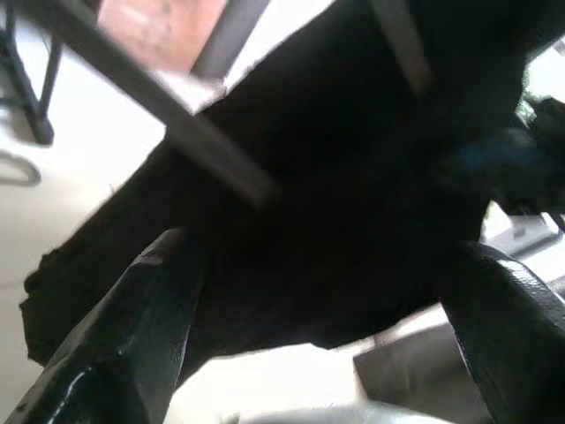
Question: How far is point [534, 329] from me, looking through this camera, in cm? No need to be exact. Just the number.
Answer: 6

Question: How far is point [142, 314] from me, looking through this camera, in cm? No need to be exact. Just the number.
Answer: 6

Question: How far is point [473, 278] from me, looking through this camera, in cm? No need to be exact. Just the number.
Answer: 8

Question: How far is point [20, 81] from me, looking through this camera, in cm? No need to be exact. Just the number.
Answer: 87

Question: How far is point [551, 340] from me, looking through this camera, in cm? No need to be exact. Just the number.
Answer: 6

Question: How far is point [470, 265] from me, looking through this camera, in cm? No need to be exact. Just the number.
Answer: 9

